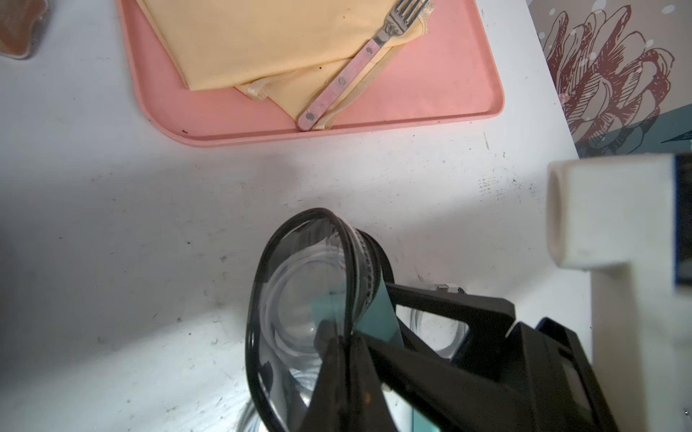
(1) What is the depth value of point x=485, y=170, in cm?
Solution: 29.4 cm
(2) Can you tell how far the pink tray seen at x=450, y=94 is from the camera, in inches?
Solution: 11.3 in
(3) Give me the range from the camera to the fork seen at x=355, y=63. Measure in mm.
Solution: 219 mm
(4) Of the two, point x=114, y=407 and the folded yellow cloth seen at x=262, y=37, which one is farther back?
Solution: the folded yellow cloth seen at x=262, y=37
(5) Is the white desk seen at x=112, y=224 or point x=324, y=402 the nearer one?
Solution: point x=324, y=402
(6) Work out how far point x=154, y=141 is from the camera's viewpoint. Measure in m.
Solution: 0.160 m
